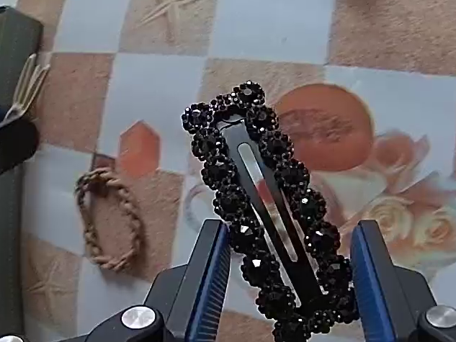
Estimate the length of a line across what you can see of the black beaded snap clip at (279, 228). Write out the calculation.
Actual span ≈ 8.1 cm
Opposite edges: (223, 94), (324, 333)
Span in pixels = √((324 − 223)² + (333 − 94)²) = 259 px
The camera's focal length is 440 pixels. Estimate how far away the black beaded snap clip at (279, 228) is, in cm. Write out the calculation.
Depth = focal length × actual span / span in pixels = 440 × 8.1 / 259 = 13.8 cm
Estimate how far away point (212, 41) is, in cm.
23.9
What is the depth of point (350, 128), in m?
0.207
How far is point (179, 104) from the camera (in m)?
0.240
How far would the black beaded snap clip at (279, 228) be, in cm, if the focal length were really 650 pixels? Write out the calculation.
Depth = focal length × actual span / span in pixels = 650 × 8.1 / 259 = 20.3 cm
